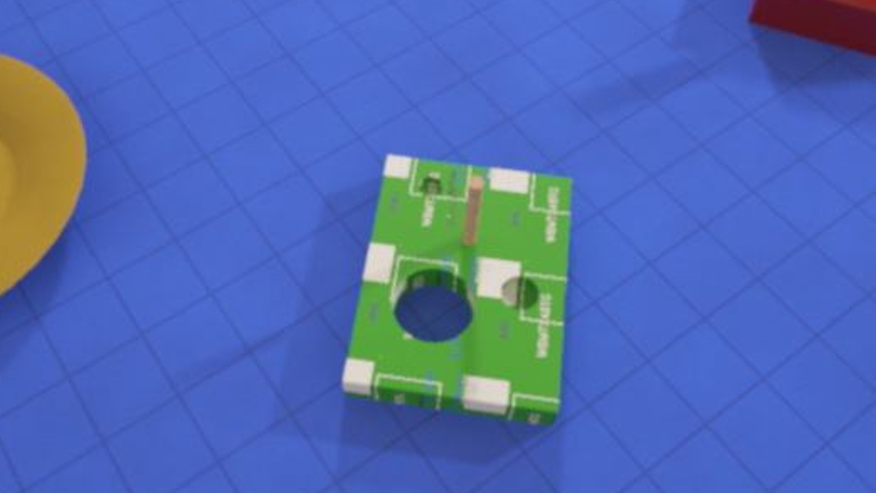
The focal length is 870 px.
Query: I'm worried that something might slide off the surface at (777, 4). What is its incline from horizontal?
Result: 90 deg
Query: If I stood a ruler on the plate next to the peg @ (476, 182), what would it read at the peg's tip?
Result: 4 cm
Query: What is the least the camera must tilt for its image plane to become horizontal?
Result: 30 deg
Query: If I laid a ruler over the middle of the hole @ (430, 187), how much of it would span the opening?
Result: 1 cm
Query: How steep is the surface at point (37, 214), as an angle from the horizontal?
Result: 15 deg
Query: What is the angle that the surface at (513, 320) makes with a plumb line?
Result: 90 deg
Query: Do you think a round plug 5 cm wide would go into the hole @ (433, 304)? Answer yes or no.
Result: no
